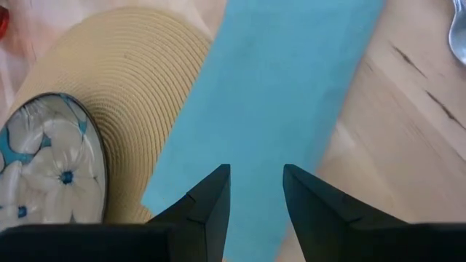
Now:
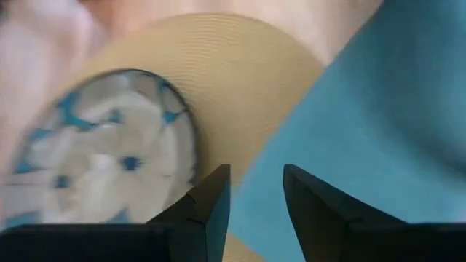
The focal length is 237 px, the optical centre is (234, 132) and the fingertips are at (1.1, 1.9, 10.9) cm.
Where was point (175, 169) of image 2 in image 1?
[98, 168]
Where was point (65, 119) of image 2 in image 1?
[5, 158]
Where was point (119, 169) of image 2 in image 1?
[59, 185]
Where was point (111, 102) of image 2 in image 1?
[38, 129]
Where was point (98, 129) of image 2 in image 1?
[36, 156]
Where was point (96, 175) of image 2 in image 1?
[45, 196]
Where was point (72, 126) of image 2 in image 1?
[15, 162]
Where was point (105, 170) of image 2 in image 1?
[51, 189]
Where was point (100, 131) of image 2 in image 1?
[38, 158]
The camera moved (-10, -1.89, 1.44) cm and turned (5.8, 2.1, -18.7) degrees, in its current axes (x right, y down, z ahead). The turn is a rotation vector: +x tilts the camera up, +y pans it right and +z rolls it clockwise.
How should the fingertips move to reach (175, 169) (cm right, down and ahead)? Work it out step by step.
Match in image 1: (98, 168)
Lens distortion: small
Corrected for the turn = (98, 168) rotated by (-5.8, -2.1, 18.7) degrees = (76, 145)
Parallax in x = 76 - 175 = -99 px
Pixels from centre = 76 - 234 = -158 px
Depth = (focal length · move right - pixels from centre · move ahead) / parallax = (237 · (-10) - (-158) · 1.44) / (-99) = (-2370 - (-227.52)) / (-99) = -2142.48 / (-99) = 21.6 cm
Right of the camera = (x - centre x) · depth / focal length = (175 - 234) · 21.6 / 237 = -5.4 cm
Down from the camera = (y - centre y) · depth / focal length = (169 - 132) · 21.6 / 237 = 3.4 cm
From the fingertips = (right, down, depth) - fingertips = (-5.4, 3.4, 21.6) - (1.1, 1.9, 10.9) = (-6.5, 1.5, 10.7) cm
Would the fingertips close on that exact spot? no
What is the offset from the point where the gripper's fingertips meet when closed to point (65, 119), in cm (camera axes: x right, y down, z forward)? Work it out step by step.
Match in image 1: (5, 158)
Lens distortion: small
Corrected for the turn = (5, 158) rotated by (-5.8, -2.1, 18.7) degrees = (-12, 104)
Parallax in x = -12 - 65 = -77 px
Pixels from centre = -12 - 234 = -246 px
Depth = (focal length · move right - pixels from centre · move ahead) / parallax = (237 · (-10) - (-246) · 1.44) / (-77) = (-2370 - (-354.24)) / (-77) = -2015.76 / (-77) = 26.2 cm
Right of the camera ≈ -19.0 cm
Down from the camera ≈ -1.4 cm
From the fingertips = (right, down, depth) - fingertips = (-19.0, -1.4, 26.2) - (1.1, 1.9, 10.9) = (-20.1, -3.3, 15.3) cm
Would the fingertips close on that exact spot? no
